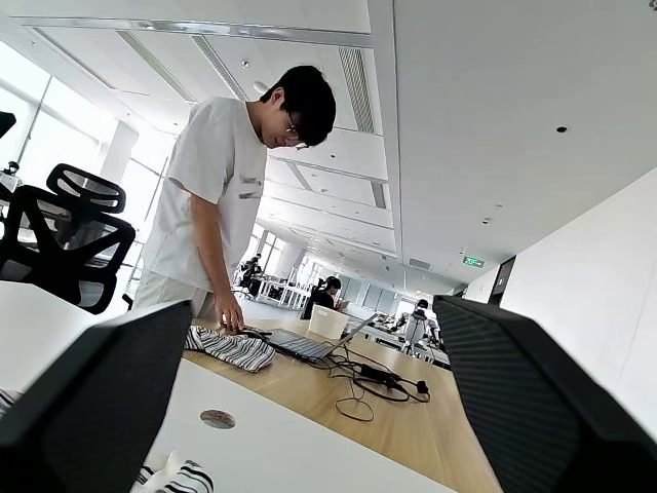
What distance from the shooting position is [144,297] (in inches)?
36.02

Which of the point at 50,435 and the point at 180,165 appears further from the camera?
the point at 180,165

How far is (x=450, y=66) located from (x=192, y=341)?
172.2 centimetres

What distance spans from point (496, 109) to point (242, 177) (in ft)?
5.072

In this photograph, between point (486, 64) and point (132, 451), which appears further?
point (486, 64)

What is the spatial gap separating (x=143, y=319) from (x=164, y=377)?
0.065ft

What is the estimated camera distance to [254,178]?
0.983m

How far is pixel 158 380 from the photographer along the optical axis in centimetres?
7.8

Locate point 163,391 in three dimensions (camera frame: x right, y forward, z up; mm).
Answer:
(-42, 81, -32)

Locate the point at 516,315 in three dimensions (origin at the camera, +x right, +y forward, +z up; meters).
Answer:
(0.043, 0.070, -0.010)

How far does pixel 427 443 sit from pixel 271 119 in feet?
2.998

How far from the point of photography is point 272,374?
0.654m

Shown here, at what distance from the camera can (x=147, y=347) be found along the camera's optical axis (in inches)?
2.86

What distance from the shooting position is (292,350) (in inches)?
33.43

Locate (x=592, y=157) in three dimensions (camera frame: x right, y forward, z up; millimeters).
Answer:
(1593, 1851, 670)

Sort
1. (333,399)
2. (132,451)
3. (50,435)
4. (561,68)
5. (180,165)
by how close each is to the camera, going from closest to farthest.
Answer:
1. (50,435)
2. (132,451)
3. (333,399)
4. (180,165)
5. (561,68)

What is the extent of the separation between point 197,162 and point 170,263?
0.296 m

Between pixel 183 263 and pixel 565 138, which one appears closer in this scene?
pixel 183 263

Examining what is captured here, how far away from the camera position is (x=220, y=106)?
88.7 cm

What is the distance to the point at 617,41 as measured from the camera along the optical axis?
1.202 m

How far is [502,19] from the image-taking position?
127.0 centimetres

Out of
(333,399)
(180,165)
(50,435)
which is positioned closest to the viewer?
(50,435)

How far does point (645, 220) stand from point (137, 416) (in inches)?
97.89
